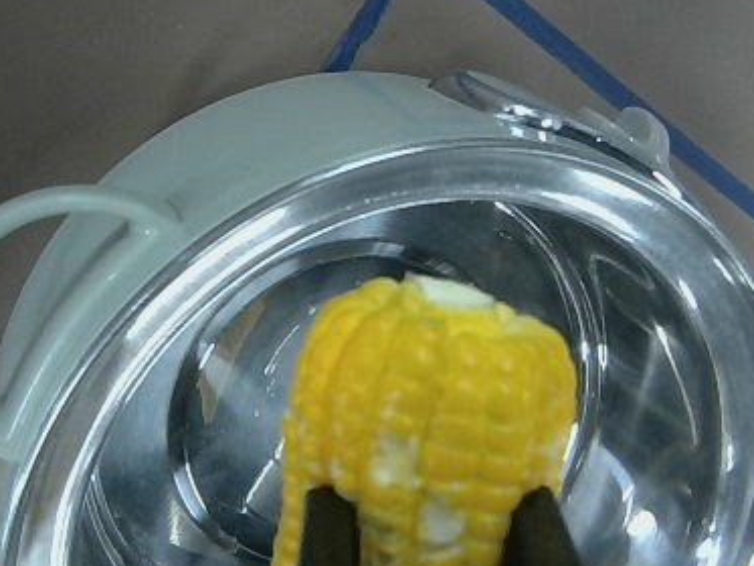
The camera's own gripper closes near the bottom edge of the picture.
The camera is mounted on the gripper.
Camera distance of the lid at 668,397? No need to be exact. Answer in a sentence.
The depth is 33 centimeters.
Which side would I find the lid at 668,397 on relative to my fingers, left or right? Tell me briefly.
right
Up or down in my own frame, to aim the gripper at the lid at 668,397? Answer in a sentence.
It's down.
